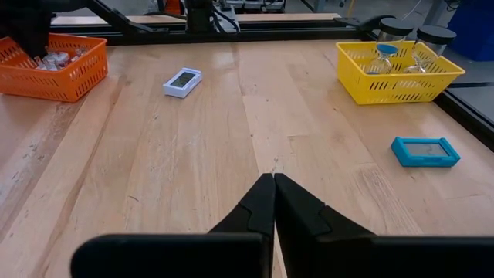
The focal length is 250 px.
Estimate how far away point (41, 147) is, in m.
0.30
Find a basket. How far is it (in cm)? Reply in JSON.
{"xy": [397, 87], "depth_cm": 35.8}
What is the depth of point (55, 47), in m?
0.41
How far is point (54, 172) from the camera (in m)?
0.27
